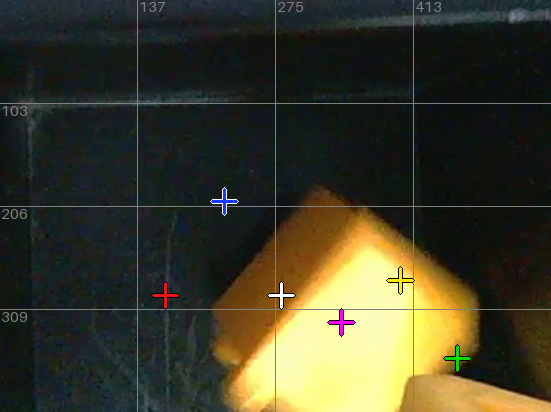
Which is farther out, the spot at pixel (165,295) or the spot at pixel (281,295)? It's the spot at pixel (165,295).
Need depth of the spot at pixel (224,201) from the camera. The depth is 18.7 cm.
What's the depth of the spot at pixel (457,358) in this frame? The depth is 16.4 cm.
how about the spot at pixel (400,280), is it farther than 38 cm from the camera no
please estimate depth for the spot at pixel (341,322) Estimated at 15.1 cm.
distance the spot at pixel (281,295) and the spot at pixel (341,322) I'd say 1.4 cm.
